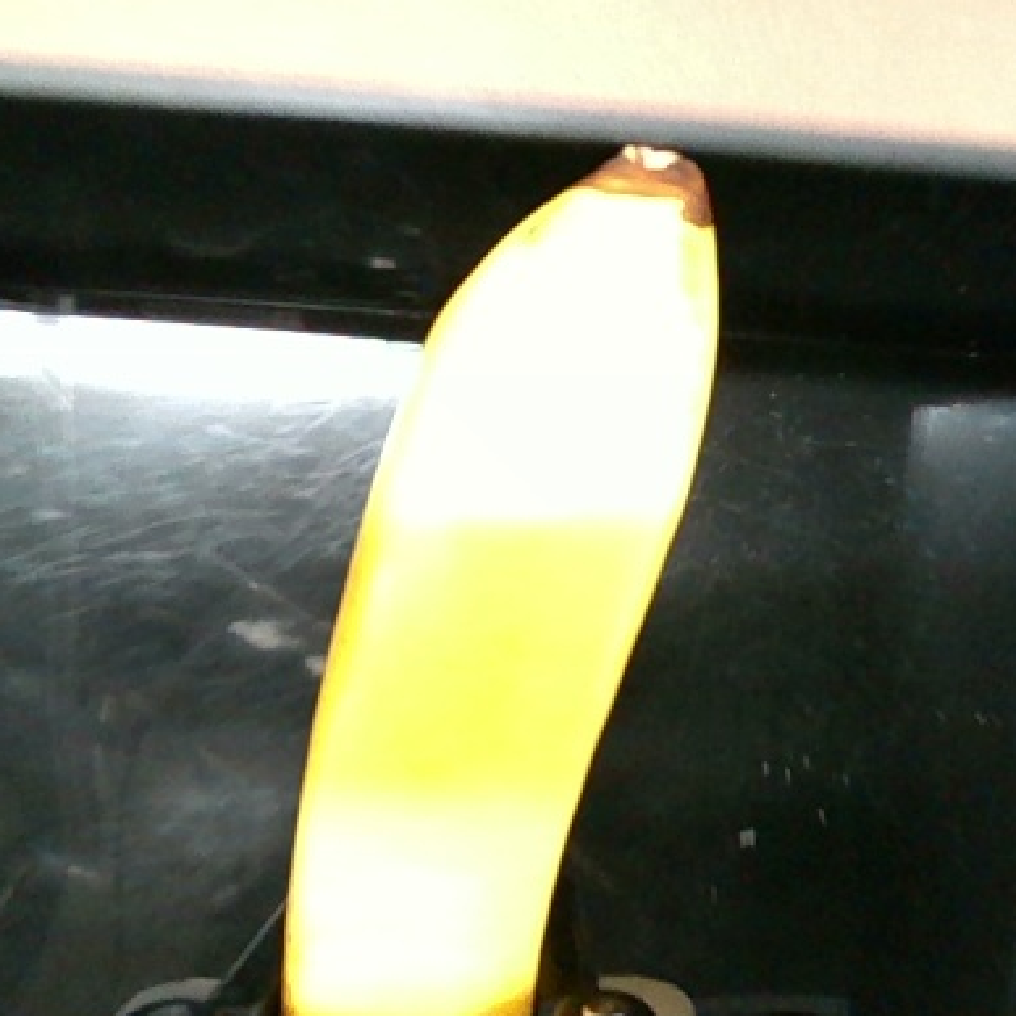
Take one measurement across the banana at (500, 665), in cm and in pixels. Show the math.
Physical size ~ 3.2 cm
Opposite edges: (336, 622), (612, 695)
Size in pixels = sqrt((612 - 336)**2 + (695 - 622)**2) = 285 px
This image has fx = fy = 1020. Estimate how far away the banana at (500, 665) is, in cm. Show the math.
Depth = focal length * physical size / size in pixels = 1020 * 3.2 / 285 = 11.5 cm
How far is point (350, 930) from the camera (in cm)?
11.5
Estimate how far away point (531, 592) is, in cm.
10.9
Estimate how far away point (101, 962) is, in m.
0.222
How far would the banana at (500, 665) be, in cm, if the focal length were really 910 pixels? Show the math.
Depth = focal length * physical size / size in pixels = 910 * 3.2 / 285 = 10.2 cm
